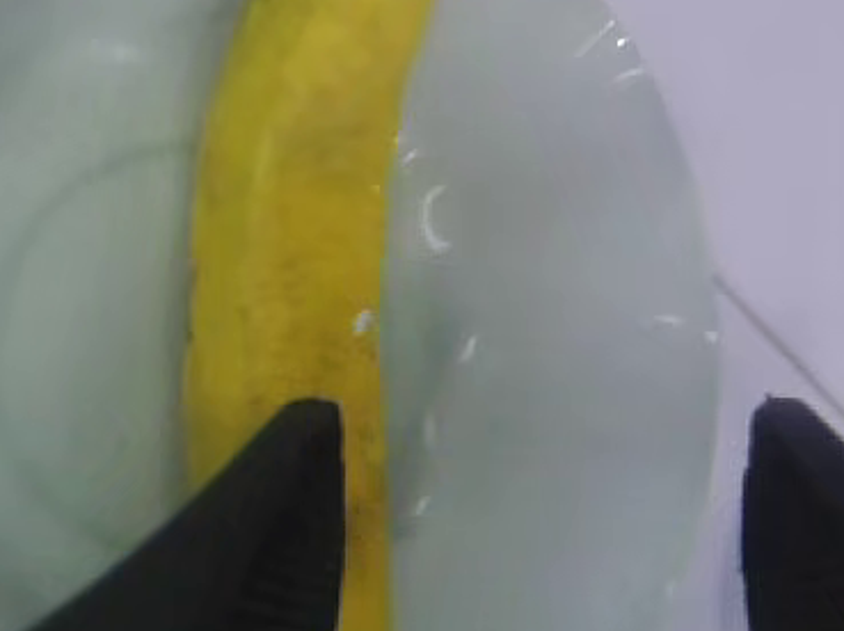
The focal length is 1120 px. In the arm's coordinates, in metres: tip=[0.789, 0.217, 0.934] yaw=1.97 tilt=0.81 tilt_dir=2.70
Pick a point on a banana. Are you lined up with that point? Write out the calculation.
Banana: pixel (287, 268)
Spot straight below the gripper: (107, 409)
Gap right in the picture ≈ 0.023 m
Gap up in the picture ≈ 0.028 m
Picture right, in the arm's axes = (cos(yaw), sin(yaw)) = (cos(1.97), sin(1.97)) = (-0.389, 0.921)
Picture up, in the arm's axes = (-sin(yaw), cos(yaw)) = (-0.921, -0.389)
Move = gap right × picture right + gap up × picture up = 0.023 × (-0.389, 0.921) + 0.028 × (-0.921, -0.389) = (-0.035, 0.010) m
Goal = tip + move = (0.789, 0.217) + (-0.035, 0.010) = (0.754, 0.227) m
Distance to move = √((-0.035)² + 0.010²) = 0.036 m
Lined up (within 0.02 m)? 0.036 ≥ 0.02, so no
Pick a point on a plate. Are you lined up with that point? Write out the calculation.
Plate: pixel (550, 362)
Spot straight below the gripper: (107, 409)
Gap right in the picture ≈ 0.097 m
Gap up in the picture ≈ 0.009 m
Picture right, in the arm's axes = (cos(yaw), sin(yaw)) = (cos(1.97), sin(1.97)) = (-0.389, 0.921)
Picture up, in the arm's axes = (-sin(yaw), cos(yaw)) = (-0.921, -0.389)
Move = gap right × picture right + gap up × picture up = 0.097 × (-0.389, 0.921) + 0.009 × (-0.921, -0.389) = (-0.046, 0.086) m
Goal = tip + move = (0.789, 0.217) + (-0.046, 0.086) = (0.743, 0.303) m
Distance to move = √((-0.046)² + 0.086²) = 0.098 m
Lined up (within 0.02 m)? 0.098 ≥ 0.02, so no
